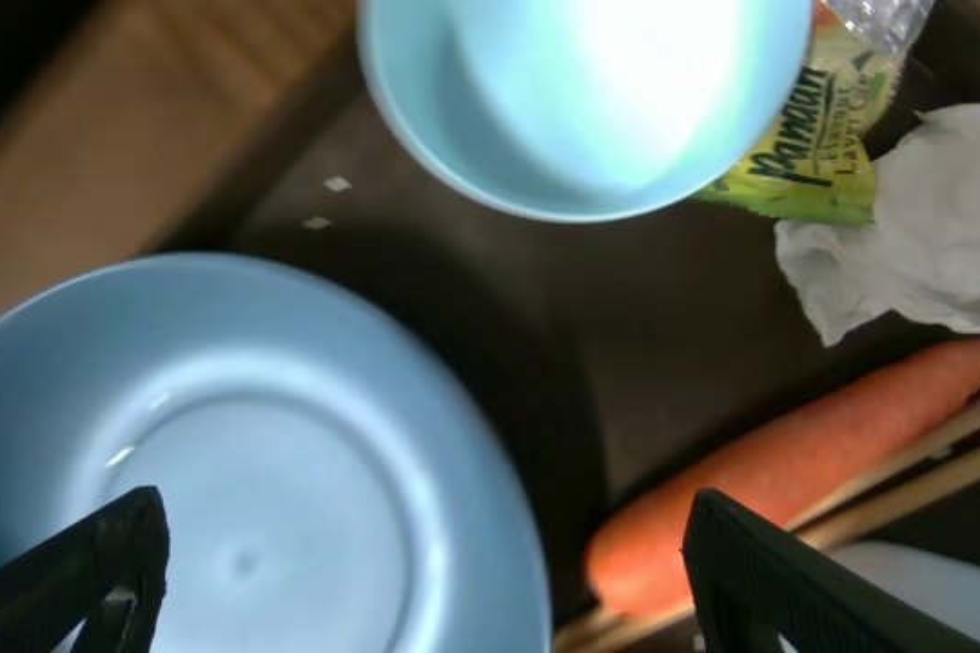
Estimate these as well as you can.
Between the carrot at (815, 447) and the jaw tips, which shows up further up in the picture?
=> The carrot at (815, 447)
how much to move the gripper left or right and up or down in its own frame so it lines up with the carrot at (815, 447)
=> 11.3cm right / 3.4cm down
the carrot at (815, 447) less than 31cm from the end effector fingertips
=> Yes
